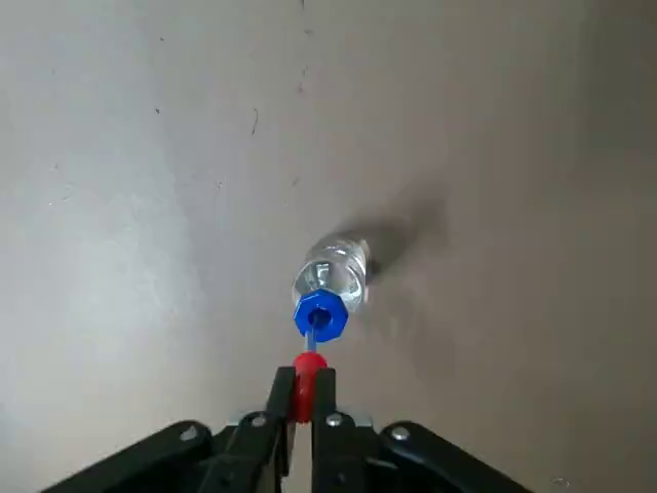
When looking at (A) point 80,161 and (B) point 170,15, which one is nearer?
(B) point 170,15

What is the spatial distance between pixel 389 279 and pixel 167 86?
25.1 centimetres

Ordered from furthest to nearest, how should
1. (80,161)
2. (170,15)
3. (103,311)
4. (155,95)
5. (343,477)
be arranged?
(103,311) > (80,161) > (155,95) > (170,15) > (343,477)

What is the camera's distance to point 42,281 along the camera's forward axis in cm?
40.0

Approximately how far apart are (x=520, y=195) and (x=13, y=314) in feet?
1.68

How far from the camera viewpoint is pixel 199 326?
1.302 feet

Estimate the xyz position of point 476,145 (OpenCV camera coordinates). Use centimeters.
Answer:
(11.8, -8.2, 31.7)

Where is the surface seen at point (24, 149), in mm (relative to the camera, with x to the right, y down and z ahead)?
(-278, -90, 358)

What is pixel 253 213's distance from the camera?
35.4cm

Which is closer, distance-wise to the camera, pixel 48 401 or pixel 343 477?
pixel 343 477

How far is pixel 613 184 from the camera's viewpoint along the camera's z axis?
0.32 meters

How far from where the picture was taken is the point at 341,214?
0.35m

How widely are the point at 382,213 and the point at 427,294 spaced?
8.6 cm

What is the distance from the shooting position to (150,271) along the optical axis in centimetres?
38.3

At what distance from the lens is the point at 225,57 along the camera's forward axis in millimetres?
316

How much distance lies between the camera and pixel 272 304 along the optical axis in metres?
0.38

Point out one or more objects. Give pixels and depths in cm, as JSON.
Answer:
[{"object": "blue collar", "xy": [321, 314], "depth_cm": 26.7}, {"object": "red bulb", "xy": [310, 362], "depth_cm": 16.3}, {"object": "dropper bottle", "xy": [334, 269], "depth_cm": 30.0}]

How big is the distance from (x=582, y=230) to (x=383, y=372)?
0.22 m
